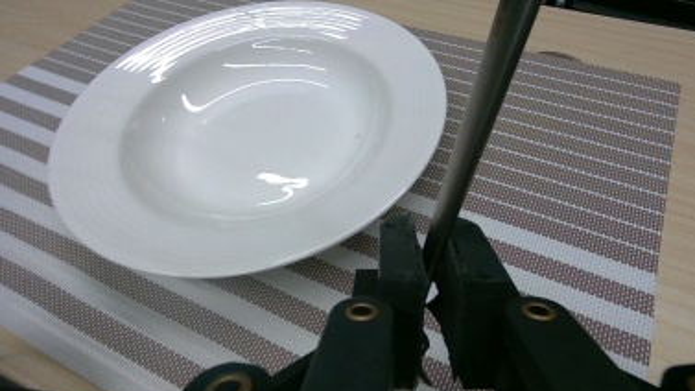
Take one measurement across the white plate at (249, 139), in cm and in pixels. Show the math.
Actual span ≈ 20.3 cm
Opposite edges: (50, 195), (443, 82)
Span in the image = sqrt((443 - 50)^2 + (195 - 82)^2) = 409 px
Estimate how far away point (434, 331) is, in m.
0.179
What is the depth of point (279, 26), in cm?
27.0
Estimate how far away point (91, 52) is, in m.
0.319
